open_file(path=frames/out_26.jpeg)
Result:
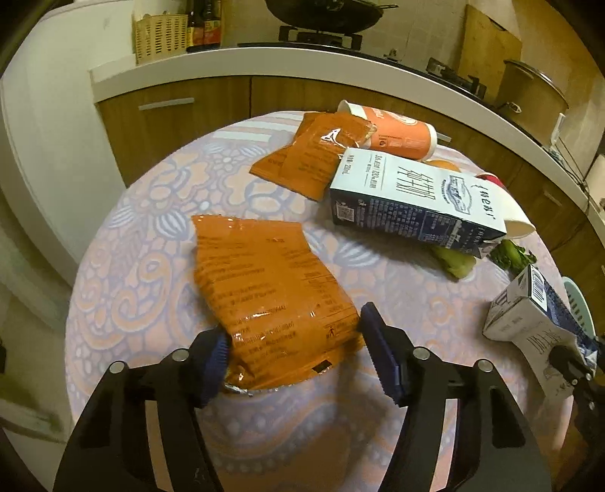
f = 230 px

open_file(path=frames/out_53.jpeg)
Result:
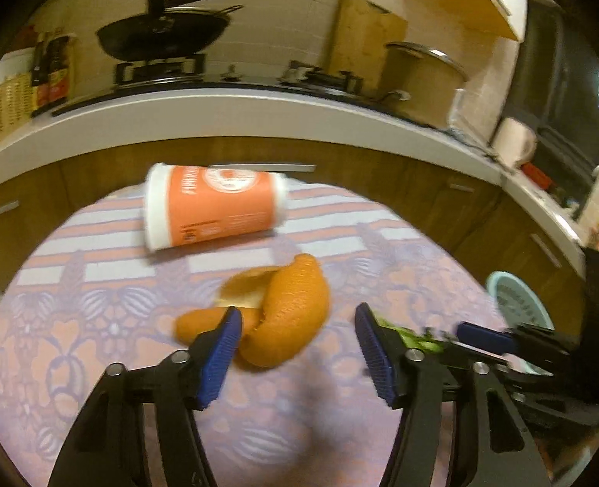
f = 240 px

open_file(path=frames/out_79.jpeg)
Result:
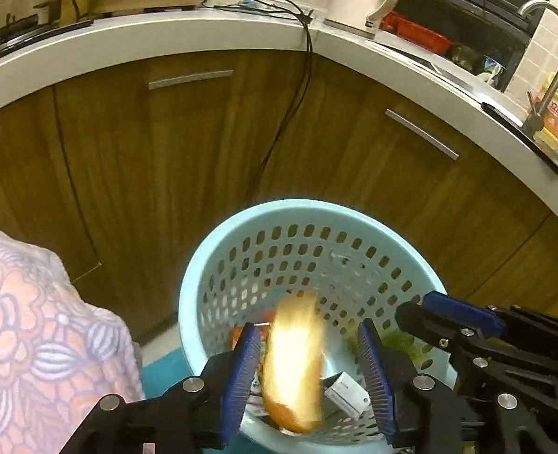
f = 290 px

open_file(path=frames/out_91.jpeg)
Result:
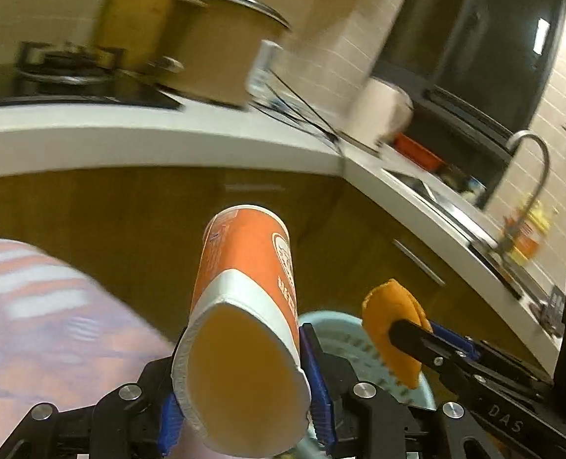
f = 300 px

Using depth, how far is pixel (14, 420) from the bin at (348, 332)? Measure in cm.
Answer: It comes to 44.6 cm.
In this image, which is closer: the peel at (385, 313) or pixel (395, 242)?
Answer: The peel at (385, 313) is the nearer one.
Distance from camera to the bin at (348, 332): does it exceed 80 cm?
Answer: no
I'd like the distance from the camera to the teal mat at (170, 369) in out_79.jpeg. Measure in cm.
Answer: It's 38.6 cm away.
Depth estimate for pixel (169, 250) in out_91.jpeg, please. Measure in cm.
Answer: Around 47.7 cm.
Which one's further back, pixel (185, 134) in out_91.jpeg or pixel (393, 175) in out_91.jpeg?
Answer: That's pixel (393, 175) in out_91.jpeg.
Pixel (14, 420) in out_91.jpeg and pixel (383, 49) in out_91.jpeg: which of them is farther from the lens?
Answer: Pixel (383, 49) in out_91.jpeg, I'd say.
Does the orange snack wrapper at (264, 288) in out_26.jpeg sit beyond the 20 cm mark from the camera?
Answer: no
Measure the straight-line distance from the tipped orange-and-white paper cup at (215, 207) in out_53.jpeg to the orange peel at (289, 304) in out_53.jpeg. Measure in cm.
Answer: roughly 9.5 cm
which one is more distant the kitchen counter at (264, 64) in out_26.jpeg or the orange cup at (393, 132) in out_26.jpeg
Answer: The farther one is the kitchen counter.
